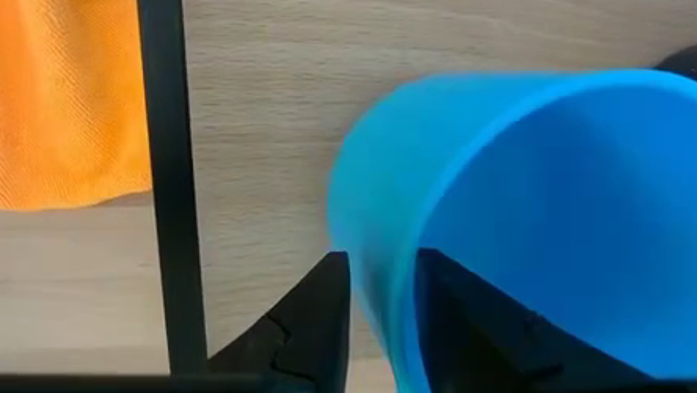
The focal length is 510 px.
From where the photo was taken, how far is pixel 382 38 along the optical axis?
173 millimetres

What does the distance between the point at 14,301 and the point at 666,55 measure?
0.365 metres

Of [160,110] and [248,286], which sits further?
[248,286]

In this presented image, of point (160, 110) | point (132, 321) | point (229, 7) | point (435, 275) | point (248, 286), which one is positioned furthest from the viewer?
point (132, 321)

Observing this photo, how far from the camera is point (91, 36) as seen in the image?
26.8cm

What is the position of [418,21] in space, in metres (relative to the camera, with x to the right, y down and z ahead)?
(0.024, -0.060, 0.174)

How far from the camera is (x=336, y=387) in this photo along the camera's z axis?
0.079m

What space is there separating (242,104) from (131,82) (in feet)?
0.461

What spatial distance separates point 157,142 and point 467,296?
9.7 cm

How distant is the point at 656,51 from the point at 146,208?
27.6cm

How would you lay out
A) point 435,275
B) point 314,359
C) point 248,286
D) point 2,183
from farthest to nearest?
point 2,183
point 248,286
point 435,275
point 314,359

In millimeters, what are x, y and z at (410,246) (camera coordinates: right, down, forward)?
(11, 9, 90)

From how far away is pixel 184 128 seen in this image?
0.140m

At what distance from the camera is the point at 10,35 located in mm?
257

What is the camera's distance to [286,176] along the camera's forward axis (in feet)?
0.579

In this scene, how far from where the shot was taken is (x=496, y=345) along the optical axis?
0.065m

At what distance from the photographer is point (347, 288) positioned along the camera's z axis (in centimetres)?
8.8

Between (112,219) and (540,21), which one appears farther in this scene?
(112,219)

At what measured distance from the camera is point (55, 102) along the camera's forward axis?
0.888 feet

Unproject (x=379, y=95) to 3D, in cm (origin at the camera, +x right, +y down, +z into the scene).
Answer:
(1.0, -3.5, 17.7)

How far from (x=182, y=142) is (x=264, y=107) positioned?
3.6 cm

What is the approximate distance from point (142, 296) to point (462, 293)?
289 millimetres

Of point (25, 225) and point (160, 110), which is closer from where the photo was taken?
point (160, 110)
